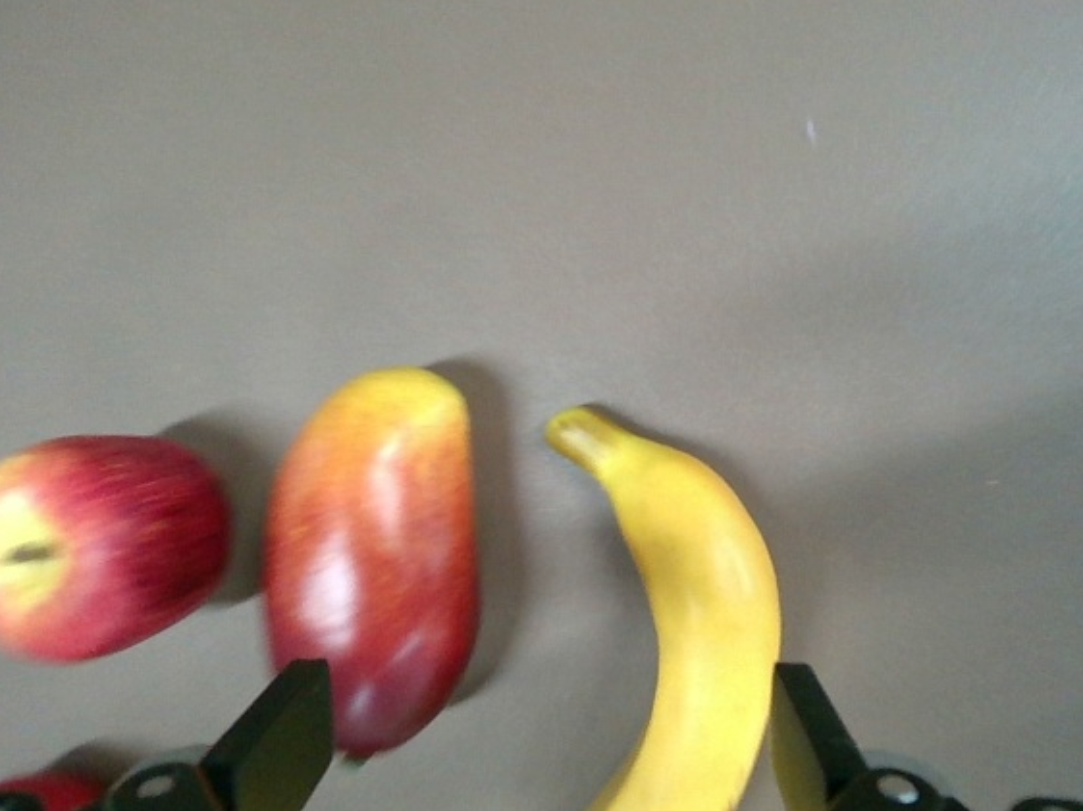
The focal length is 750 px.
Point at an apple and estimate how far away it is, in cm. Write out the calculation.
Position in the image: (101, 528)
Opposite edges: (103, 436), (103, 654)
Size in pixels = 654 - 436 = 218 px
True size ≈ 6.6 cm
Distance = focal length × true size / size in pixels = 750 × 6.6 / 218 = 22.7 cm
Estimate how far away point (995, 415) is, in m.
0.231
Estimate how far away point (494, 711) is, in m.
0.261
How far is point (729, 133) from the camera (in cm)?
24.0
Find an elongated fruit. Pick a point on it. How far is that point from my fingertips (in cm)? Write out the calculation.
Where the fingertips would meet: pixel (550, 703), depth ≈ 16.4 cm
Elongated fruit: pixel (370, 532), depth ≈ 20.9 cm
Ahead = object depth - fingertip depth = 20.9 - 16.4 = 4.5 cm
Right of the fingertips ≈ -5.3 cm
Down from the fingertips ≈ -3.1 cm
Straight-line distance = √(ahead² + right² + down²) = √(4.5² + (-5.3)² + (-3.1)²) = 7.6 cm
